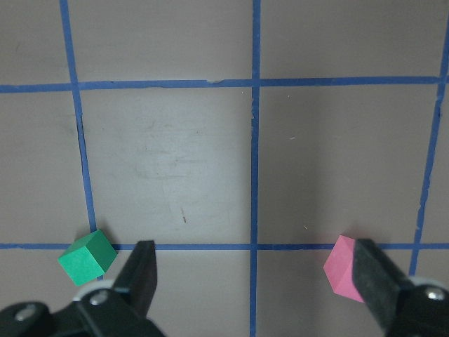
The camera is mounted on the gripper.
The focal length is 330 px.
how far left right up down to get on the pink cube at (339, 263)
1: right by 13 cm, up by 15 cm
2: left by 13 cm, up by 15 cm
3: left by 13 cm, down by 15 cm
4: right by 13 cm, down by 15 cm
Answer: 4
Give me the depth of the pink cube at (339, 263).
1: 13 cm
2: 45 cm
3: 25 cm
4: 7 cm
Answer: 2
